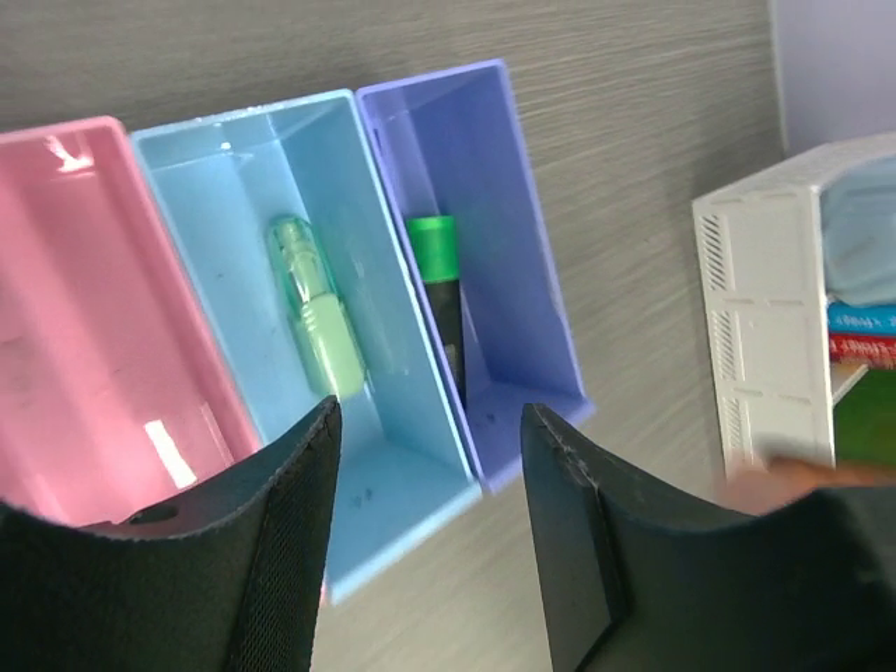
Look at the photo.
* **the green-capped highlighter at column 318, row 321 grasp width:** 0.023 m
* **the light blue bin at column 231, row 171 z distance from camera:** 0.232 m
* **the green-capped highlighter at column 318, row 321 max extent:** 0.086 m
* **depth to the pink bin at column 122, row 412:** 0.217 m
